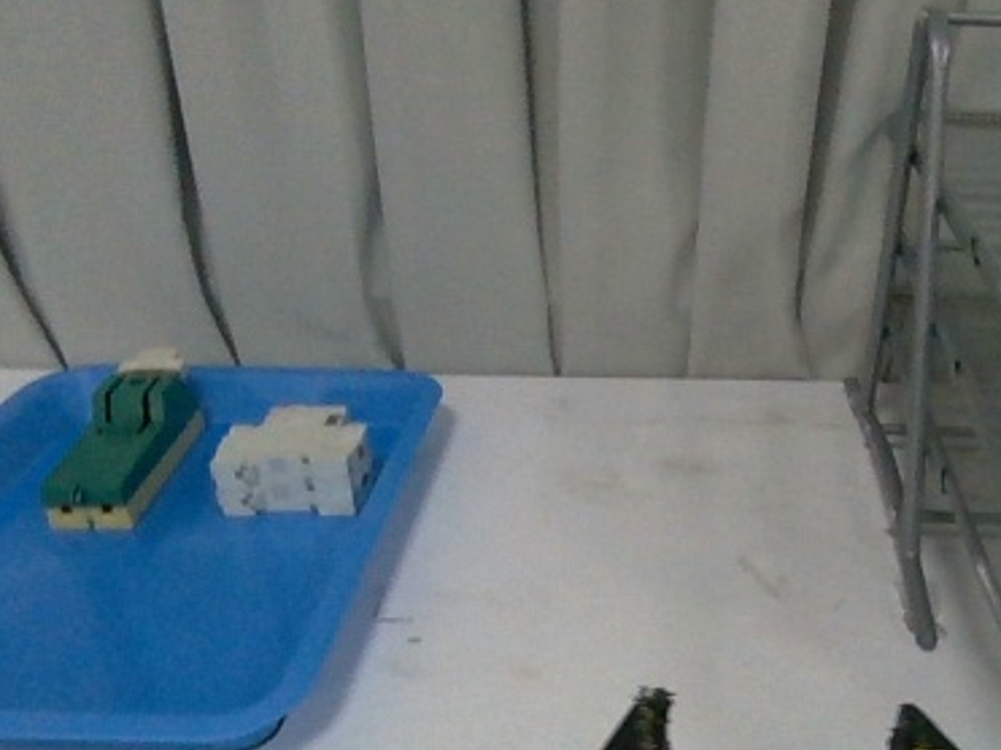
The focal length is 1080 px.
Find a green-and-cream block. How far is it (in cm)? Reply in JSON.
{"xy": [120, 451], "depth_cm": 59.4}
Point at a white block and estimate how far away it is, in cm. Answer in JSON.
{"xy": [290, 462], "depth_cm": 57.9}
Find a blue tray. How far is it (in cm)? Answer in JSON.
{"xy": [98, 565], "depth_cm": 55.0}
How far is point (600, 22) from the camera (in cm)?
59.8
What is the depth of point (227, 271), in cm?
69.5
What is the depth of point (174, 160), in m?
0.660
